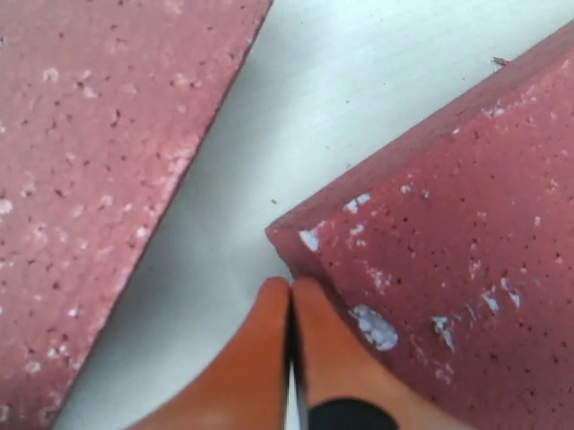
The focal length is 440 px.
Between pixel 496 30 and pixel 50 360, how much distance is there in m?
0.204

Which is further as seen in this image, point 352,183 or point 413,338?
point 352,183

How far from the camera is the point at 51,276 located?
9.6 cm

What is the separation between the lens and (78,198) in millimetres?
98

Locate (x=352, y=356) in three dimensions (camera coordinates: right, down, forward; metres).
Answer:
(0.012, 0.029, 0.078)

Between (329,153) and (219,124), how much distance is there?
4.3 centimetres

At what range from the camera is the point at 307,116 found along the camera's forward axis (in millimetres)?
167

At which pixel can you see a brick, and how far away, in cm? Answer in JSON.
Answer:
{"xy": [447, 270], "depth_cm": 12.0}

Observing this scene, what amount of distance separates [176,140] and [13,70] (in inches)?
1.45

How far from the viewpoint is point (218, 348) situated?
152 millimetres

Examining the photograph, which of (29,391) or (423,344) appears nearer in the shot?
(29,391)

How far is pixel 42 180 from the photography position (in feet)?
0.316

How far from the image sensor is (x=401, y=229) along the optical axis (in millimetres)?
116

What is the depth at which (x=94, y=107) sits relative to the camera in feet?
0.329

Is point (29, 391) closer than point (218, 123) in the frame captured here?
Yes

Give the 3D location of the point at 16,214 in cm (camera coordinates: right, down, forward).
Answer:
(-5.7, 0.4, 9.5)

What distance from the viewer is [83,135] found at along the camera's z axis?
3.91 inches

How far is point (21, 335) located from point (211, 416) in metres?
0.057
